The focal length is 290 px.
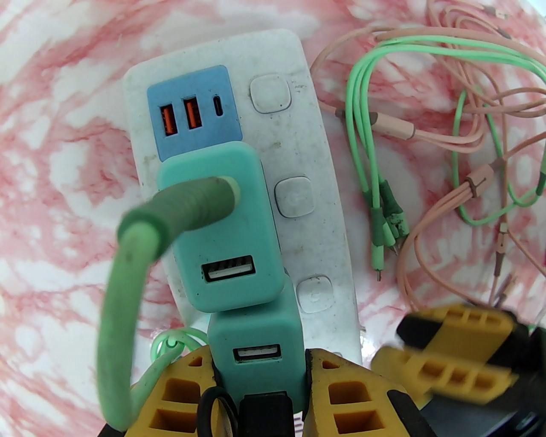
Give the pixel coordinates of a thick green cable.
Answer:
(123,273)

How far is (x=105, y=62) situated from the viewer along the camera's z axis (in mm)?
123

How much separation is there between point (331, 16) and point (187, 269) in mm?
150

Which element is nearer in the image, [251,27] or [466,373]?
[466,373]

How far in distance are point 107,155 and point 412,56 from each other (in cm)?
18.2

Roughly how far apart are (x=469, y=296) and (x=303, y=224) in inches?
5.73

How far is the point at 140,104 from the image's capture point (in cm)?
10.1

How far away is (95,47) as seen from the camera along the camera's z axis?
0.12m

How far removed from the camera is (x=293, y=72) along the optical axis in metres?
0.10

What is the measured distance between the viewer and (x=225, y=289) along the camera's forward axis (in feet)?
0.23

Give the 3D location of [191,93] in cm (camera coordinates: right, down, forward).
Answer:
(-2.8, -4.9, 10.1)

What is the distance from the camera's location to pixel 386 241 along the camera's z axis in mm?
139

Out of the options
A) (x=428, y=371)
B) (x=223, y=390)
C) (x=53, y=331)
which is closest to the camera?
(x=223, y=390)

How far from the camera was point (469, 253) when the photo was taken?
0.15 metres

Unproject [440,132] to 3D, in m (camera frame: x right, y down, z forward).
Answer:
(0.104, -0.052, 0.140)

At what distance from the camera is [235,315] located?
0.07 meters

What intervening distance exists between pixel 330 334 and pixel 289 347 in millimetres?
60

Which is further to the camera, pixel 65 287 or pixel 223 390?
pixel 65 287
